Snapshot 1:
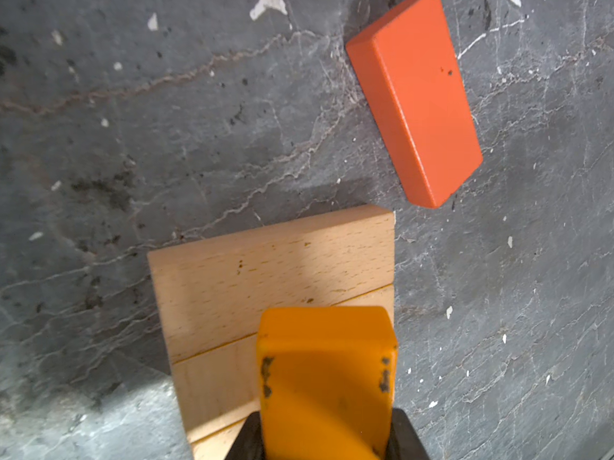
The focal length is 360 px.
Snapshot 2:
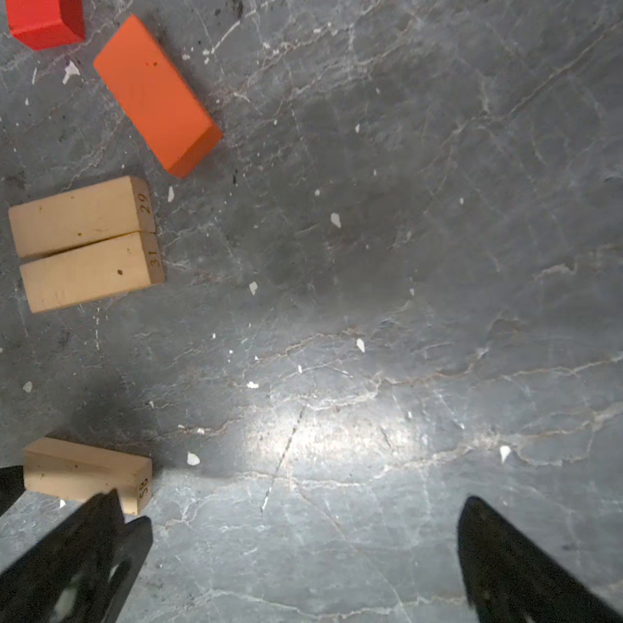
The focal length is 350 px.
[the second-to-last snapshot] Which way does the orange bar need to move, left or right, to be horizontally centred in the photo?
left
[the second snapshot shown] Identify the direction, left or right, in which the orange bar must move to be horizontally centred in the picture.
right
